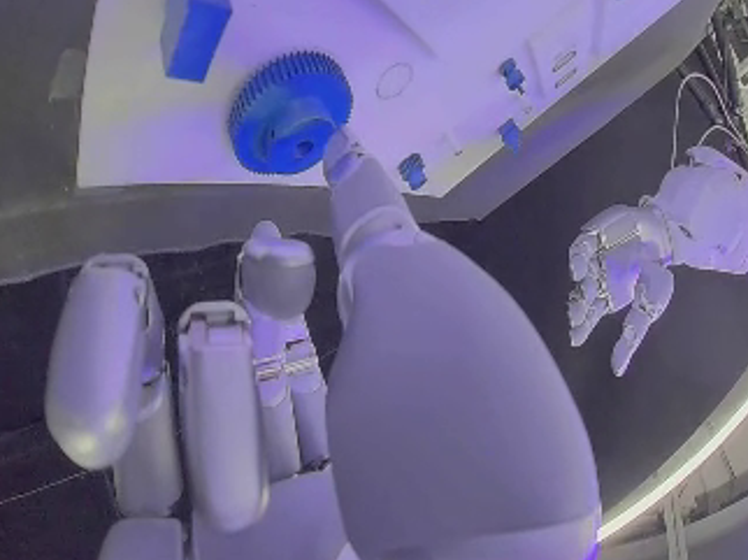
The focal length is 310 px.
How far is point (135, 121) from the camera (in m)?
0.101
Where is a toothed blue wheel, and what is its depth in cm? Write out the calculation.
Pixel: (282, 121)
Edge pixels: (249, 168), (329, 56)
Apparent size = √((329 − 249)² + (168 − 56)²) = 138 px
Real size ≈ 5.5 cm
Distance from the camera = focal length × real size ÷ apparent size = 310 × 5.5 ÷ 138 = 12.4 cm
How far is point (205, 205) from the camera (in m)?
0.180
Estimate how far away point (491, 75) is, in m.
0.196
